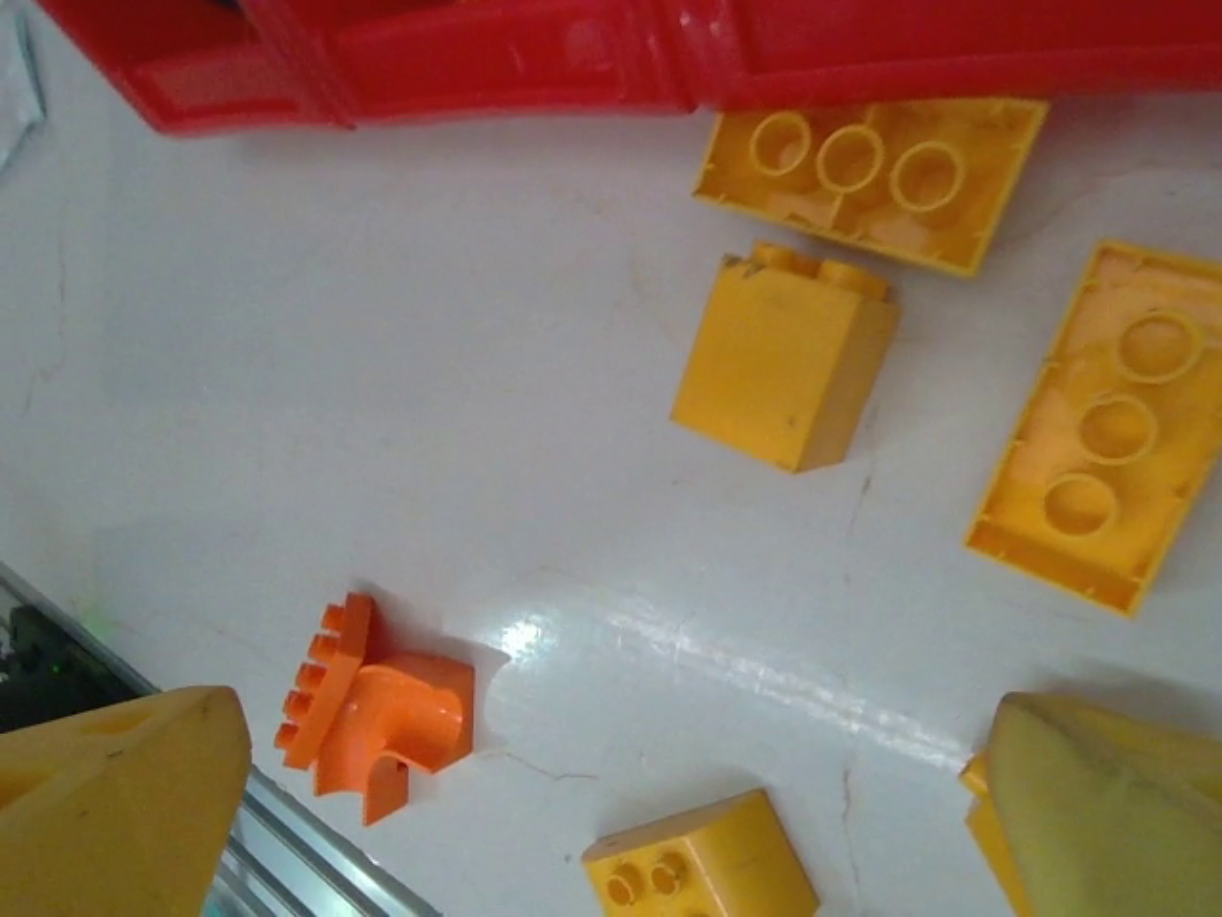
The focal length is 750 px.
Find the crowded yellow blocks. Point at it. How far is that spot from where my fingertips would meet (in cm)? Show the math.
Where the fingertips would meet: at (618, 726), depth ≈ 9.4 cm
Crowded yellow blocks: at (783, 358), depth ≈ 15.2 cm
Ahead = object depth - fingertip depth = 15.2 - 9.4 = 5.8 cm
Right of the fingertips ≈ 3.4 cm
Down from the fingertips ≈ -5.4 cm
Total distance = √(ahead² + right² + down²) = √(5.8² + 3.4² + (-5.4)²) = 8.6 cm
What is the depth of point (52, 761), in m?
0.072
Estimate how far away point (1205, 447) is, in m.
0.131
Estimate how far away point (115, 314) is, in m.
0.390
